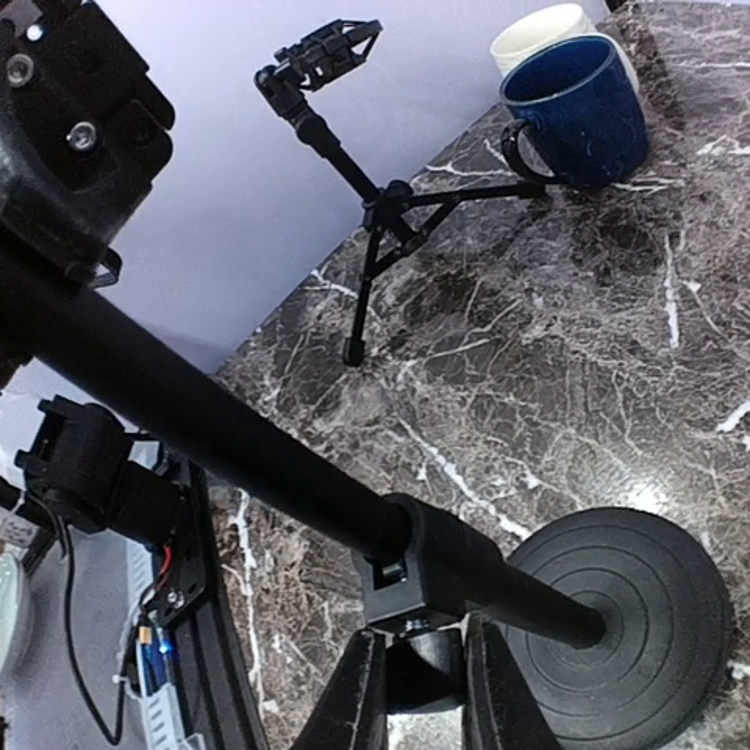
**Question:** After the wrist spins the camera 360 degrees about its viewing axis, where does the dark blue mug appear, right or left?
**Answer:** Right.

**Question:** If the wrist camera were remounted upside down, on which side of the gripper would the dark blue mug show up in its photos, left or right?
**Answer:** Left.

